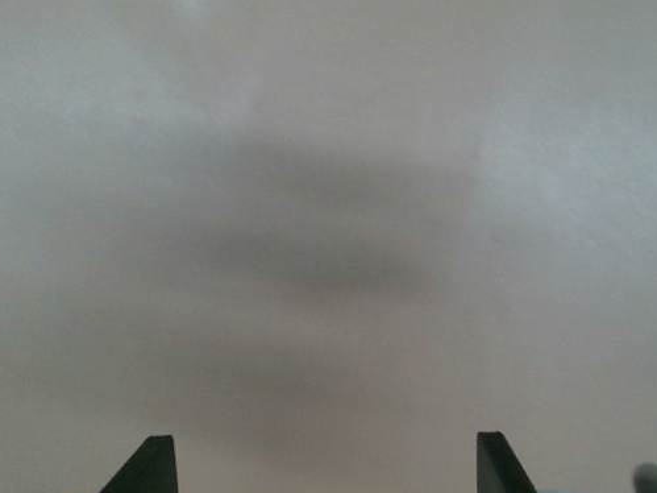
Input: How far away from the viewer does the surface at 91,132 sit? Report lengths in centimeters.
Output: I'd estimate 51.2cm.
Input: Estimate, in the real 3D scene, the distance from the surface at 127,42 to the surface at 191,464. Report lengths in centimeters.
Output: Best guess: 42.0cm.
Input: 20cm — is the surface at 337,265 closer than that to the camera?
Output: No
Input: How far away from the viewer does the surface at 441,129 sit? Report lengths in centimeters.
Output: It's 42.4cm away.
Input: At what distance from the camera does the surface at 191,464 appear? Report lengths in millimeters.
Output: Roughly 528mm from the viewpoint.
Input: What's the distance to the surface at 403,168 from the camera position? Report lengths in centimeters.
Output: Roughly 43.6cm.
